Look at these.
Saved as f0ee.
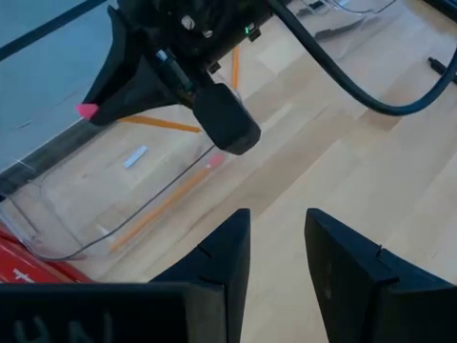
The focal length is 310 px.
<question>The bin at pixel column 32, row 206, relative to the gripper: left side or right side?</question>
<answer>The bin at pixel column 32, row 206? left.</answer>
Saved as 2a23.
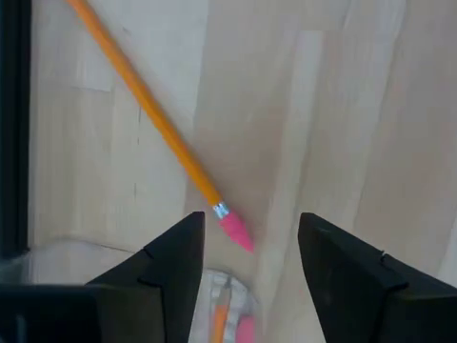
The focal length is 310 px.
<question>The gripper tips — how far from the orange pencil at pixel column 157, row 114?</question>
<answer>That's about 3.5 inches.</answer>
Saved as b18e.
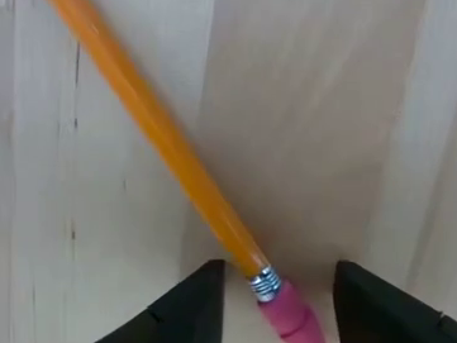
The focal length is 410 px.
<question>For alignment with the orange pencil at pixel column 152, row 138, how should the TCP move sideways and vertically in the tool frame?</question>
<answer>1.2 inches to the left and 1.5 inches up in the gripper's own frame.</answer>
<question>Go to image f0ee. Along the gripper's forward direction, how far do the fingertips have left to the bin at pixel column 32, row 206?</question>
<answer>That'd be 10.0 inches.</answer>
